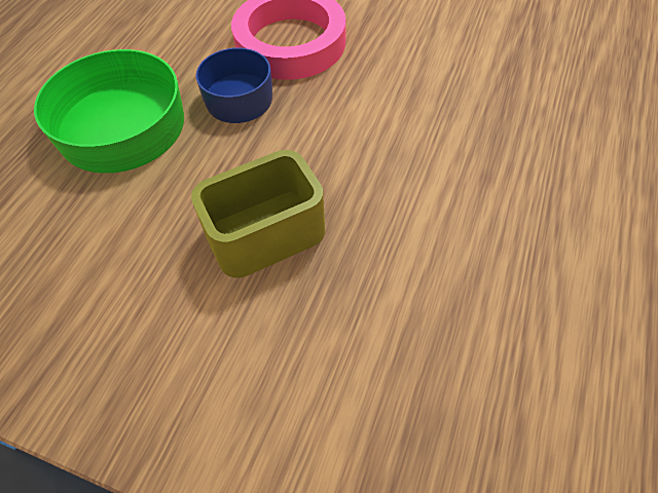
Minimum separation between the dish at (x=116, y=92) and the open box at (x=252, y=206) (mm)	82
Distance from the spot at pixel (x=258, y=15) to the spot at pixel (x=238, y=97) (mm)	132
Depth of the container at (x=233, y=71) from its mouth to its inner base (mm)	26
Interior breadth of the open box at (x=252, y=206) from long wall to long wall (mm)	44
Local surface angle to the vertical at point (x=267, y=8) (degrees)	1
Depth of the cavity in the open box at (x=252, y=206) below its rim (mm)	40
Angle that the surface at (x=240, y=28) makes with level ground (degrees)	0
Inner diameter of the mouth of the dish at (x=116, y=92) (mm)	111
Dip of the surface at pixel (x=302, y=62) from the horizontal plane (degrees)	89
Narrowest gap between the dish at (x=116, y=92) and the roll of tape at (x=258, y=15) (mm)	69
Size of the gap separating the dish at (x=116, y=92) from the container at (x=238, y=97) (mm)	16
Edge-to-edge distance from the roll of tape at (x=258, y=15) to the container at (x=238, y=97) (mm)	5
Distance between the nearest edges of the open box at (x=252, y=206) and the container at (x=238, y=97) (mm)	84
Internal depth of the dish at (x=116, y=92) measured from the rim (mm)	32
